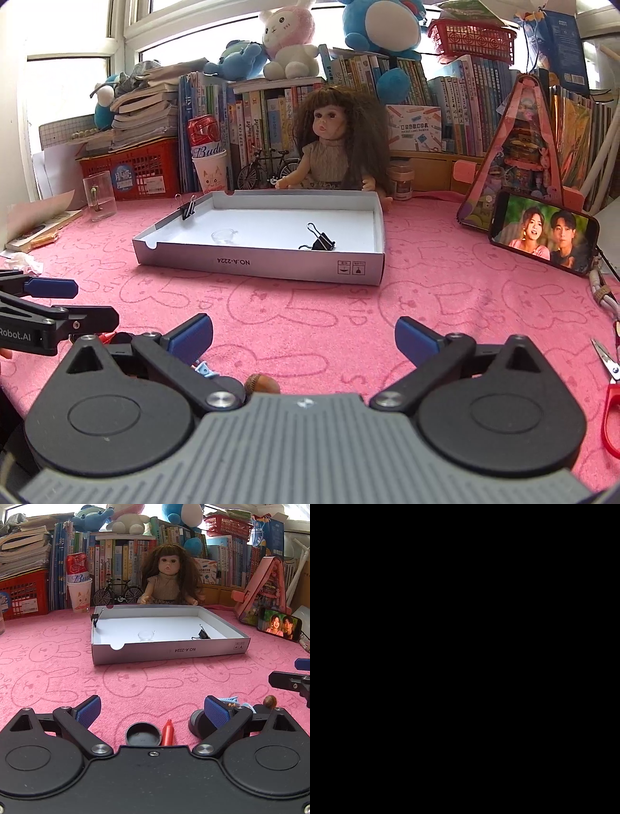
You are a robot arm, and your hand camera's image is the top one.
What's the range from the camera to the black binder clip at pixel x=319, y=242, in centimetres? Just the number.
34.0

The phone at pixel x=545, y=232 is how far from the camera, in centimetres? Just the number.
29.0

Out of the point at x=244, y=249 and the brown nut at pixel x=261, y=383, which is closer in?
brown nut at pixel x=261, y=383

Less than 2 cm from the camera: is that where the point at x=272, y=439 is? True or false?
false

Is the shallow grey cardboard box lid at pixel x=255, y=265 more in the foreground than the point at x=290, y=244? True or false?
true

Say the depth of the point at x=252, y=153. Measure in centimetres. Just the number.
64.4

